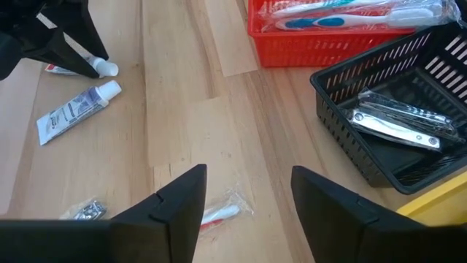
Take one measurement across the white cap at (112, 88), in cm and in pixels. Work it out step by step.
Actual span ≈ 2.2 cm
Opposite edges: (101, 95), (119, 85)
Apparent span = √((119 - 101)² + (95 - 85)²) = 21 px
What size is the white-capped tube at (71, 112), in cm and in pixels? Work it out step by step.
Actual span ≈ 10.1 cm
Opposite edges: (39, 132), (118, 85)
Apparent span = √((118 - 39)² + (132 - 85)²) = 92 px
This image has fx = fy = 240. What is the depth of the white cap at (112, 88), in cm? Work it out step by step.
Depth = focal length · actual span / apparent span = 240 · 2.2 / 21 = 25.1 cm
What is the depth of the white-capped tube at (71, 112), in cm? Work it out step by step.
Depth = focal length · actual span / apparent span = 240 · 10.1 / 92 = 26.3 cm
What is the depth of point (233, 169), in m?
0.225
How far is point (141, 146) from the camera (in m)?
0.245
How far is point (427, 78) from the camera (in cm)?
24.7
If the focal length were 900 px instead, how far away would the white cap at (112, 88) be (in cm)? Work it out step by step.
Depth = focal length · actual span / apparent span = 900 · 2.2 / 21 = 94.3 cm
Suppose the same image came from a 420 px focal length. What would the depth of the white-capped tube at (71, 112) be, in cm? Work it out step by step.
Depth = focal length · actual span / apparent span = 420 · 10.1 / 92 = 46.1 cm
